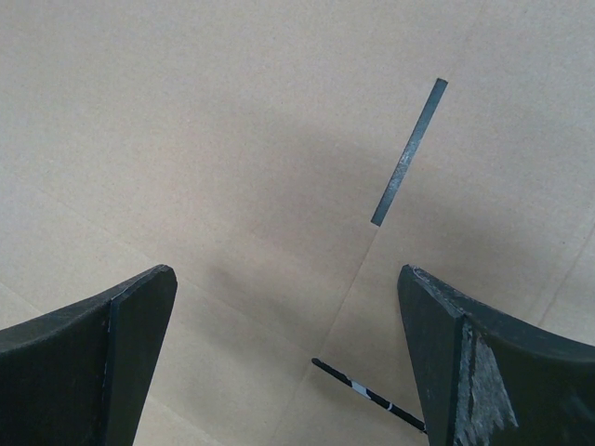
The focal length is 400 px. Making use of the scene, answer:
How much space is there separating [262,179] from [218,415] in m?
0.107

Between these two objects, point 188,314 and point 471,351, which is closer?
point 471,351

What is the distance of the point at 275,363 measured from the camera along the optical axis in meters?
0.171

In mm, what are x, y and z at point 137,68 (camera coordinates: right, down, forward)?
(-78, -75, 196)

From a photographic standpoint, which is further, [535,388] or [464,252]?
[464,252]

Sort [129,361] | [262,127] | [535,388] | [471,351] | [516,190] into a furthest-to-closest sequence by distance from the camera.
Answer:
[262,127], [516,190], [129,361], [471,351], [535,388]

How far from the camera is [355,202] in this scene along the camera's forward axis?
16.0 cm

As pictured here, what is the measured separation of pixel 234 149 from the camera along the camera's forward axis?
7.00 inches

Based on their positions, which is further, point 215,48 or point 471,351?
point 215,48

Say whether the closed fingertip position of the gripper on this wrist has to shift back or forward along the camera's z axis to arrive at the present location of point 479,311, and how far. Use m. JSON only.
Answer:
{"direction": "back", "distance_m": 0.054}

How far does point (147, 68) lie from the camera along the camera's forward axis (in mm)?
194

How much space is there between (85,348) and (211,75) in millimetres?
132

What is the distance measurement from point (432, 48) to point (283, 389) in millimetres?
149

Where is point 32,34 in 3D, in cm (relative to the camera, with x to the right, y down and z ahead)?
(-14.4, -10.2, 22.0)

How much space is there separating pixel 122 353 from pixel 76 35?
180 millimetres

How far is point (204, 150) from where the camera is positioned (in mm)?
183

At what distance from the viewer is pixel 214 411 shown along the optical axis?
7.12 inches

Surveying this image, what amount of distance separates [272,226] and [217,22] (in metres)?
0.095

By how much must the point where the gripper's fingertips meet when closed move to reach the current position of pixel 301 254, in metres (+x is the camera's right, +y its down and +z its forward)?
(0.007, -0.006, 0.018)

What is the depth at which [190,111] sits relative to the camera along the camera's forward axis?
0.609 feet

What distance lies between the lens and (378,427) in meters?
0.156

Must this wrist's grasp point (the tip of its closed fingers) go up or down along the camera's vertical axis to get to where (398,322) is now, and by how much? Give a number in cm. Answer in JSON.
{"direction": "down", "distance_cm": 1.9}

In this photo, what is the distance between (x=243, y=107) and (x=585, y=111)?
129mm

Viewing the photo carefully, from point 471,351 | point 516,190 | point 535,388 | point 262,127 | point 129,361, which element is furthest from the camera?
point 262,127

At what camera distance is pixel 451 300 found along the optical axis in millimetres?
103

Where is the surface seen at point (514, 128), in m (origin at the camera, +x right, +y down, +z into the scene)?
(0.077, -0.033, 0.141)

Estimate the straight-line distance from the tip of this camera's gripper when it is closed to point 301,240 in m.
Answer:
0.023
